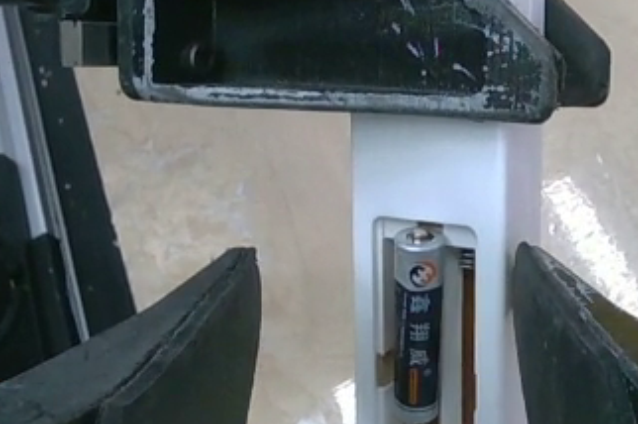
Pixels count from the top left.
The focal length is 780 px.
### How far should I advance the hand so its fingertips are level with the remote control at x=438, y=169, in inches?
About 0.6 in.

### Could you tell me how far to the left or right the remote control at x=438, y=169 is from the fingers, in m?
Estimate: 0.011 m to the right.

